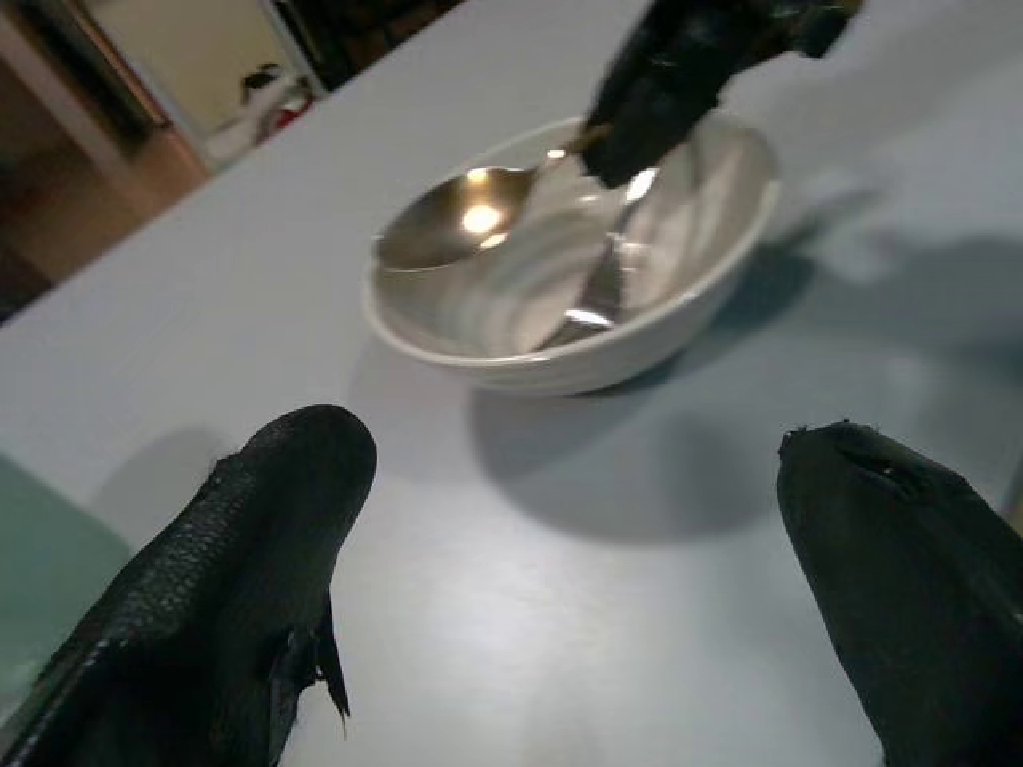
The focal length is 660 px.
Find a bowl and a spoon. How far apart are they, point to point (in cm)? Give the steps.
Bowl: at (473, 318), depth ≈ 29.2 cm
Spoon: at (467, 214), depth ≈ 29.7 cm
Gap across the image ≈ 4.8 cm
Depth gap = 29.7 − 29.2 = 0.5 cm
Distance = √(gap across the image² + depth gap²) = √(4.8² + 0.5²) = 4.8 cm
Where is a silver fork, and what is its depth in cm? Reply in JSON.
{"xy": [598, 307], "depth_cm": 27.2}
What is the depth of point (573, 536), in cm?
23.0
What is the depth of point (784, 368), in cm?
24.4
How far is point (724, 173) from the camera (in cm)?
25.0
